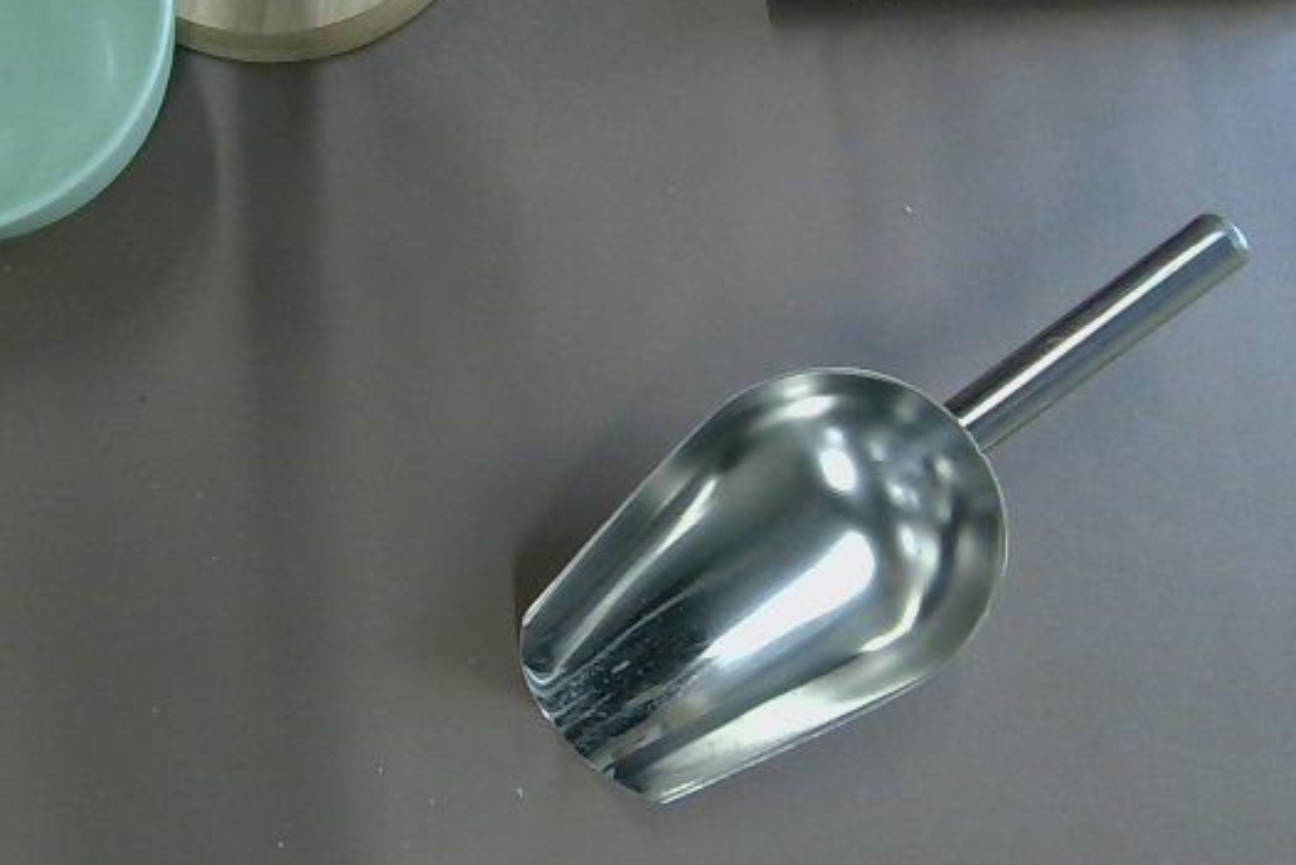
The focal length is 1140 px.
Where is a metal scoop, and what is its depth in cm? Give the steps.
Pixel: (806, 558)
Edges: (792, 375), (998, 580)
Size in pixels = sqrt((998 - 792)**2 + (580 - 375)**2) = 291 px
Physical size ~ 8.3 cm
Depth = focal length * physical size / size in pixels = 1140 * 8.3 / 291 = 32.5 cm
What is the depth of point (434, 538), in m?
0.361
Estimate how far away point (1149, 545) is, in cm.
36.9
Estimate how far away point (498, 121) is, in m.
0.372
